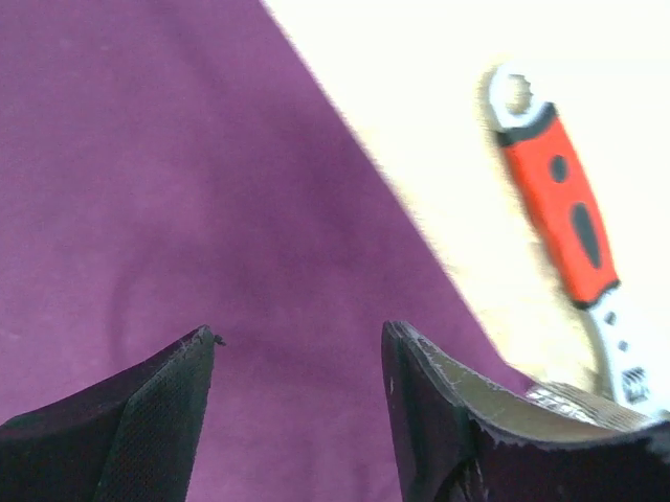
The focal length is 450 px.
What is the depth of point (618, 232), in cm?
25.4
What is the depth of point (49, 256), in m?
0.166
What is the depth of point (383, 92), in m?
0.200
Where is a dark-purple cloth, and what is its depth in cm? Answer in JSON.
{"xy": [134, 194], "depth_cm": 17.3}
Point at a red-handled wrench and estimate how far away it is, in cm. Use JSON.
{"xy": [532, 136], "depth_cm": 21.2}
